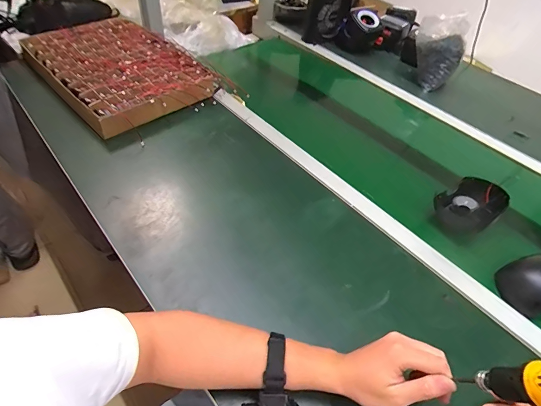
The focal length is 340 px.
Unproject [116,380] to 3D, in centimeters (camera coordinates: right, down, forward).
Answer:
(-15.8, 18.2, 34.8)

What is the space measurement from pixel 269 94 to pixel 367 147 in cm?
49.2

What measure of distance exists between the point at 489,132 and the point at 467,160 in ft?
0.961

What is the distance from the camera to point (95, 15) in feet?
3.741

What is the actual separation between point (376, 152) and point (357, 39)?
484 mm

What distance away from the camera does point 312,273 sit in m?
0.553

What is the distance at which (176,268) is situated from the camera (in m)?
0.555

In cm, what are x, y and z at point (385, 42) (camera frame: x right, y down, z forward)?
(39.0, -54.2, 115.1)

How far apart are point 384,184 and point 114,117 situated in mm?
1136

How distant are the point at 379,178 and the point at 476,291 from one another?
0.984 metres

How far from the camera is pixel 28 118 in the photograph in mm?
1127

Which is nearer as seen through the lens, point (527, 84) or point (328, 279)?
point (328, 279)

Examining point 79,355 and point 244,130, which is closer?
point 79,355

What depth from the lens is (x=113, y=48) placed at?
96.4 centimetres

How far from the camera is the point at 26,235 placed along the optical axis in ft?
4.674

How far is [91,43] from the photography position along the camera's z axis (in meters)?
1.029

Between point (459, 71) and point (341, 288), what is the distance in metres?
1.024

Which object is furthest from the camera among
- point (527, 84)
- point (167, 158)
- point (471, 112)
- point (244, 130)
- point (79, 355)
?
point (527, 84)

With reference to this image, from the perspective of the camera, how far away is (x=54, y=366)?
0.947 ft

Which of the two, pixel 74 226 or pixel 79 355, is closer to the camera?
pixel 79 355

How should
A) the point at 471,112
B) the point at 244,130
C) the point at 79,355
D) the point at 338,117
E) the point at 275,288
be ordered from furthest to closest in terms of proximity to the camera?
the point at 338,117 > the point at 471,112 > the point at 244,130 > the point at 275,288 > the point at 79,355

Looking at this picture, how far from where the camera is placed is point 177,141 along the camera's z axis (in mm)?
766

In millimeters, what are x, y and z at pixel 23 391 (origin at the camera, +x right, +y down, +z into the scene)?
(-187, 143, 258)
